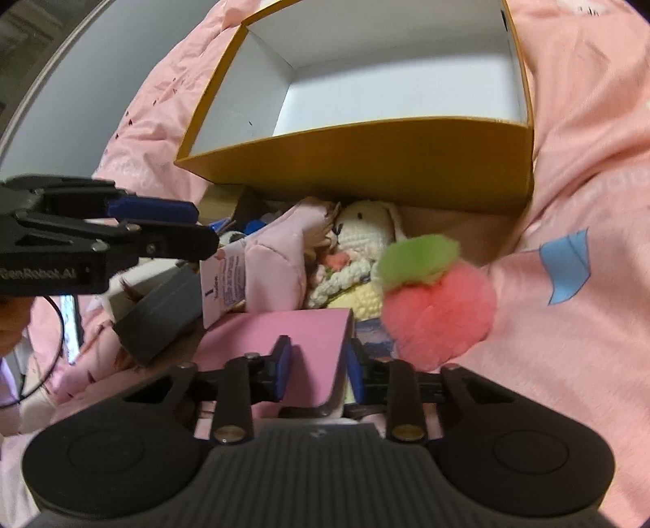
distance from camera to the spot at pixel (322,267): 230 millimeters
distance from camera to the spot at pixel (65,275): 95 millimeters
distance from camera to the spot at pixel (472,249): 214 millimeters
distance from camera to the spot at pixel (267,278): 220 millimeters
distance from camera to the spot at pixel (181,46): 496 millimeters
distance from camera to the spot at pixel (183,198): 326 millimeters
